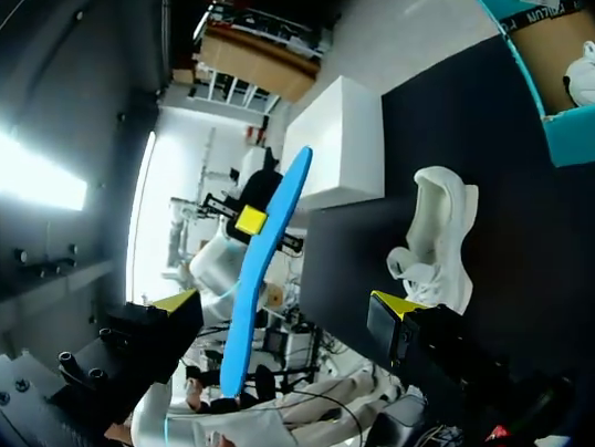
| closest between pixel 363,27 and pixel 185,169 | pixel 363,27 |
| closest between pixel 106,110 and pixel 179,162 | pixel 106,110 |
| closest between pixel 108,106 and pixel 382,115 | pixel 382,115 |
